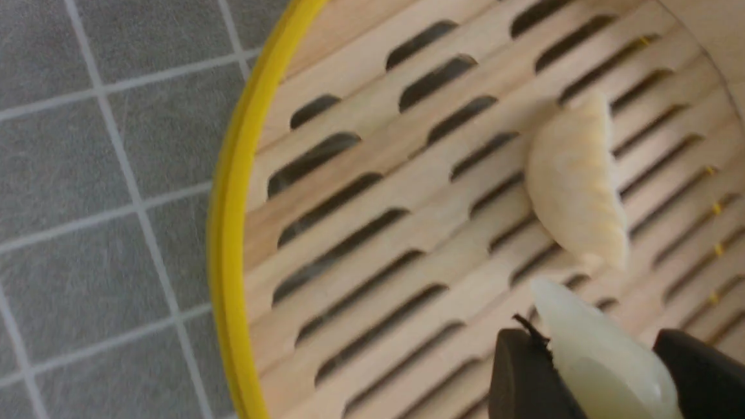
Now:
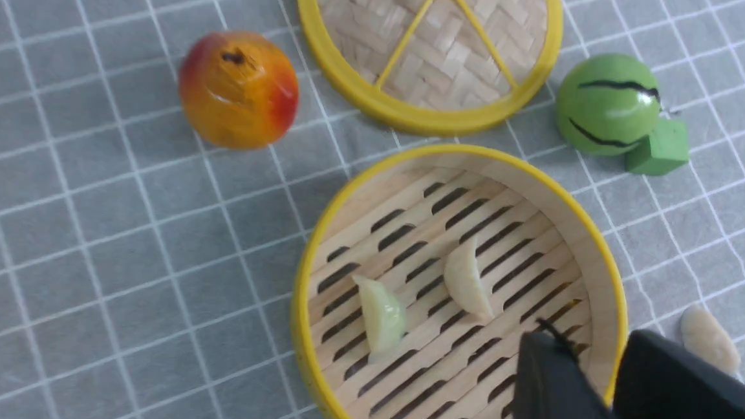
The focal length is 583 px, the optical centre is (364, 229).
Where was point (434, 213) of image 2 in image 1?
[514, 36]
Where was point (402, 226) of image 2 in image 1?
[450, 60]
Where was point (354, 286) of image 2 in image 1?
[345, 186]
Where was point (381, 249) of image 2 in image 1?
[405, 107]
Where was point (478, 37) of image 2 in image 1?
out of view
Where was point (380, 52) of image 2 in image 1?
out of view
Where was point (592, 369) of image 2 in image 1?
out of view
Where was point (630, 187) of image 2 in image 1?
out of view
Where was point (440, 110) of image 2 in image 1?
out of view
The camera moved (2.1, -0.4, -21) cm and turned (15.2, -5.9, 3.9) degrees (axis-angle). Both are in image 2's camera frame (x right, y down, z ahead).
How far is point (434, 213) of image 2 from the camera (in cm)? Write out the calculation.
In image 1: (514, 36)
Lens distortion: small
Corrected for the turn = (514, 36) rotated by (-15.2, 5.9, -3.9) degrees = (562, 183)
Disparity in x = 562 - 434 = 128 px
Pixels from centre = 562 - 364 = 198 px
Depth = (focal length * move right - pixels from centre * move ahead) / disparity = (583 * 2.1 - 198 * (-21)) / 128 = (1224.3 - (-4158)) / 128 = 5382.3 / 128 = 42.0 cm
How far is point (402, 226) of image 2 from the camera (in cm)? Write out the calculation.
In image 1: (450, 60)
Lens distortion: small
Corrected for the turn = (450, 60) rotated by (-15.2, 5.9, -3.9) degrees = (502, 210)
Disparity in x = 502 - 402 = 100 px
Pixels from centre = 502 - 364 = 138 px
Depth = (focal length * move right - pixels from centre * move ahead) / disparity = (583 * 2.1 - 138 * (-21)) / 100 = (1224.3 - (-2898)) / 100 = 4122.3 / 100 = 41.2 cm
